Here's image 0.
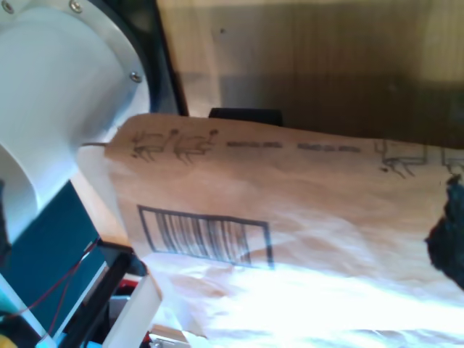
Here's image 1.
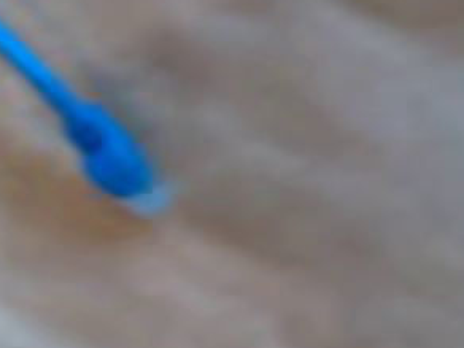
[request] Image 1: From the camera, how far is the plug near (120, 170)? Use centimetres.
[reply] about 28.4 centimeters
